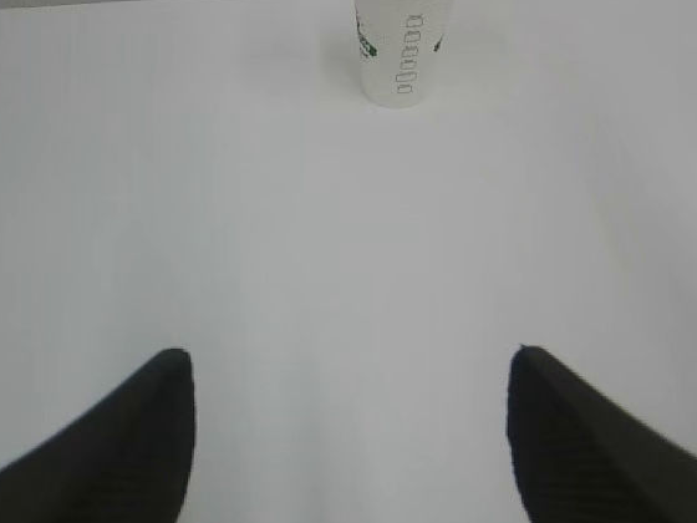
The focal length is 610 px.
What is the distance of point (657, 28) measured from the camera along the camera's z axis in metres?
0.589

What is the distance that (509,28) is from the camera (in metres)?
0.589

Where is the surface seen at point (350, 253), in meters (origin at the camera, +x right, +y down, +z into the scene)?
(0.001, -0.006, 0.431)

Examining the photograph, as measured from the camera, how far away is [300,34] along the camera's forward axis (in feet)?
1.903

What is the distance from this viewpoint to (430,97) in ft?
1.738

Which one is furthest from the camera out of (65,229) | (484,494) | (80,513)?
(65,229)

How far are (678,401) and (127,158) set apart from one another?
419 millimetres

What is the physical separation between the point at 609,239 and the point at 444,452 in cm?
20.0

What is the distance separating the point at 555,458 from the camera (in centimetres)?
9.7

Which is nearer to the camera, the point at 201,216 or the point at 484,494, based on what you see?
the point at 484,494

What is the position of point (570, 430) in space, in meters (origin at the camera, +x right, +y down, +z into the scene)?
(0.033, 0.025, 0.093)

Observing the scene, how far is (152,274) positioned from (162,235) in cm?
3.3

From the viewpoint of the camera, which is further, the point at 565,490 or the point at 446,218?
the point at 446,218

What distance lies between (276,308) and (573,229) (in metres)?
0.220

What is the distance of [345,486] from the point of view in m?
0.342

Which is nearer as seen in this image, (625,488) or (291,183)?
(625,488)

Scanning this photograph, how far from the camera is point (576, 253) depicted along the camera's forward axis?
1.424 feet

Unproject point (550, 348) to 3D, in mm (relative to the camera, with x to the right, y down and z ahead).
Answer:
(127, 54, 390)

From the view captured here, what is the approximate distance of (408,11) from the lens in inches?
17.04

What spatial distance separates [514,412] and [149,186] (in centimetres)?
40.4

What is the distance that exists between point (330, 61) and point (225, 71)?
0.096 m

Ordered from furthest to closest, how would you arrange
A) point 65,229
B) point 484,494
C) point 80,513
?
point 65,229 > point 484,494 > point 80,513

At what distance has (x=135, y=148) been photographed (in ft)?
1.600
